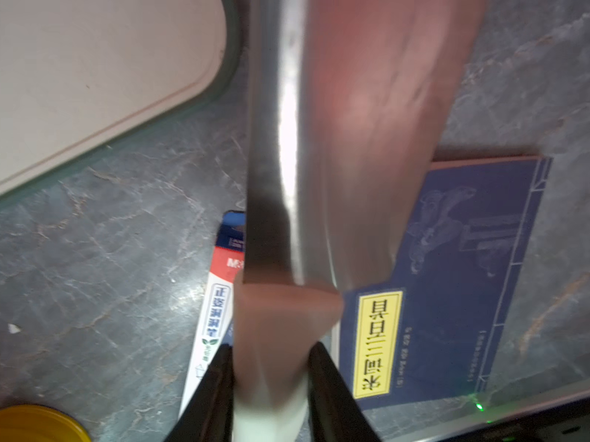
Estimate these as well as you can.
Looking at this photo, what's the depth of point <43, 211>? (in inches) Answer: 5.5 in.
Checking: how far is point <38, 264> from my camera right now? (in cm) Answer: 15.1 cm.
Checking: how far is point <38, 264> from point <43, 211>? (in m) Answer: 0.038 m.
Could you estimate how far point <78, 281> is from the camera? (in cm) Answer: 15.8 cm.
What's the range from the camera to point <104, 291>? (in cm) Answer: 16.3 cm.
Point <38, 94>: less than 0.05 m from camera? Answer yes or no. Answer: No.
